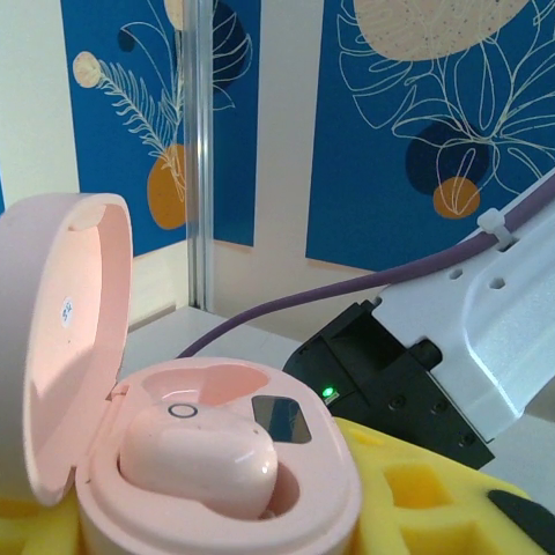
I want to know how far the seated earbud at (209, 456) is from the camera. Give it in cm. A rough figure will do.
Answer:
6 cm
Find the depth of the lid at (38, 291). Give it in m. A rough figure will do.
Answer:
0.04 m
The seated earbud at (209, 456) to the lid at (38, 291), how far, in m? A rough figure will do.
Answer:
0.03 m
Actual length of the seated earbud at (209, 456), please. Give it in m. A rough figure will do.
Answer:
0.02 m
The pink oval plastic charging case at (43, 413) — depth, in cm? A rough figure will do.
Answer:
7 cm
